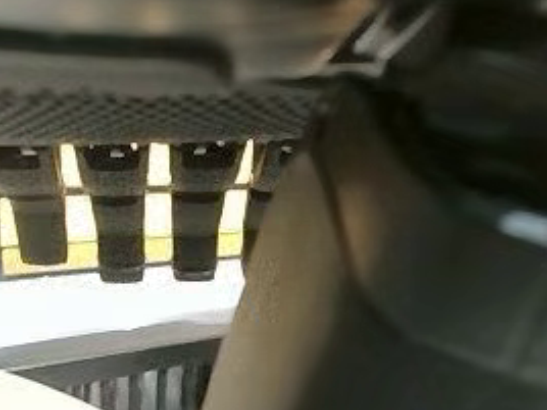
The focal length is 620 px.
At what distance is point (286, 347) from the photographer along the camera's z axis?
62 mm

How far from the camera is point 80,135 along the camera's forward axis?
0.082m

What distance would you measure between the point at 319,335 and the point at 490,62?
27mm

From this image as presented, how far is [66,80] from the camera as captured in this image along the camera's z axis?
0.220 feet

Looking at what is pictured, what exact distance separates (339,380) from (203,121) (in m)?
0.039

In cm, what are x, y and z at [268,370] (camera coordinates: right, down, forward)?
(0.0, 1.7, 6.5)

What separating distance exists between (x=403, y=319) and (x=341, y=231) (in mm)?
10

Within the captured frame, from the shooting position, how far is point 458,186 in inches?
2.11

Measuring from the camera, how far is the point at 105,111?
0.247 feet

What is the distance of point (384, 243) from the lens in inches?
2.17

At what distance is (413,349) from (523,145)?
0.065 ft

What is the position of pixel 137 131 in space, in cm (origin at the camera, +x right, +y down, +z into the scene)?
(-1.8, -1.0, 8.3)

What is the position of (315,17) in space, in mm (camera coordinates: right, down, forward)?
(3, -16, 58)

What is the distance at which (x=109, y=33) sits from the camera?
0.193 ft

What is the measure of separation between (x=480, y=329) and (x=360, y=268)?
0.43 inches

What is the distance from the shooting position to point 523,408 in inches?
2.19

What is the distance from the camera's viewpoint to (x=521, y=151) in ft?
0.192

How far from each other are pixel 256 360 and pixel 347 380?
14 millimetres
